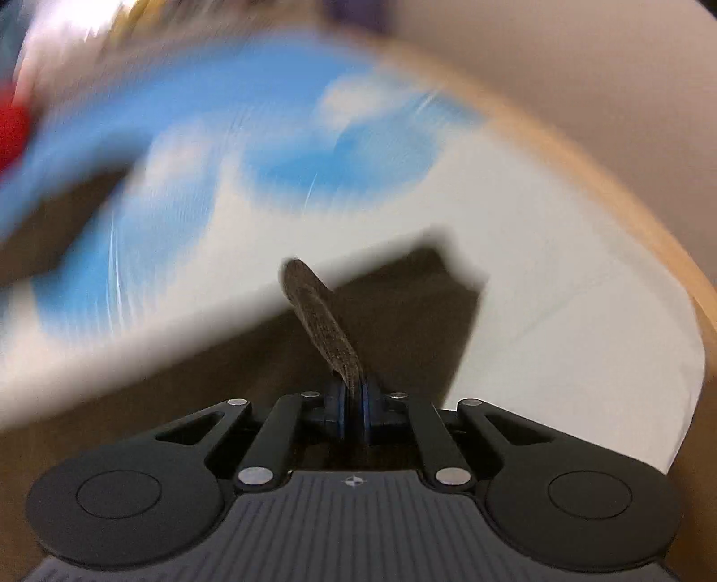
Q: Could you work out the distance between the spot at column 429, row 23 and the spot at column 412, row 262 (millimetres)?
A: ~1016 mm
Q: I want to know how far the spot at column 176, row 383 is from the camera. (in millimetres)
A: ~172 mm
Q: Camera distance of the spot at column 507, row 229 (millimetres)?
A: ~269 mm
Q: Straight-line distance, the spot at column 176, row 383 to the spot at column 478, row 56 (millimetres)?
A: ~1015 mm
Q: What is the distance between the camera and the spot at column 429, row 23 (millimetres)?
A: ~765 mm
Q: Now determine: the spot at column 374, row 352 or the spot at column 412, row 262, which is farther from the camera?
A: the spot at column 412, row 262
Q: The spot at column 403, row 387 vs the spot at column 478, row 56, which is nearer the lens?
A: the spot at column 403, row 387
